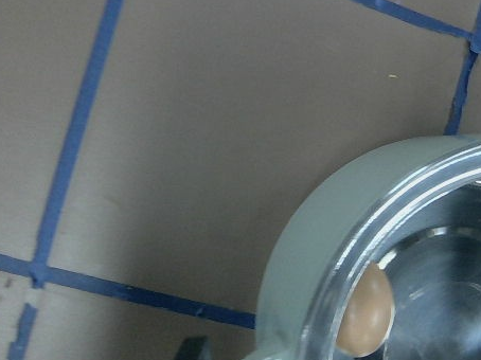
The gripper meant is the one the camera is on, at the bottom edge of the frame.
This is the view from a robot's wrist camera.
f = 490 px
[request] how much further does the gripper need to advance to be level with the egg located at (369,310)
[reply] 10.4 cm forward.
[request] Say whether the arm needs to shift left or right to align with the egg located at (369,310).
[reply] That's right.
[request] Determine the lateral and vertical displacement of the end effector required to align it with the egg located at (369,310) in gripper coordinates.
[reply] It's 1.9 cm right and 2.8 cm down.
